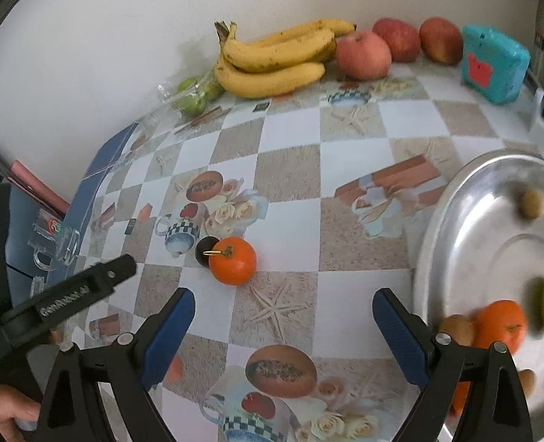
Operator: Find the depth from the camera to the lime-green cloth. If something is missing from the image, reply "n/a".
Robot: n/a
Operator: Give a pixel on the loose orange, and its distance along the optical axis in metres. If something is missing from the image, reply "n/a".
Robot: (233, 260), 0.160 m
